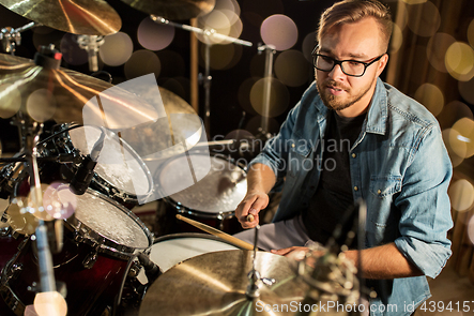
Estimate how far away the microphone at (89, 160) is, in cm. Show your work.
Opposite edges: (105, 134), (72, 192)
Actual size across the view ≈ 18.0 cm
Size in pixels = √((105 − 72)² + (192 − 134)²) = 67 px
Focal length ≈ 330 px
Distance from the camera = focal length × actual size / size in pixels = 330 × 18.0 / 67 = 88.7 cm
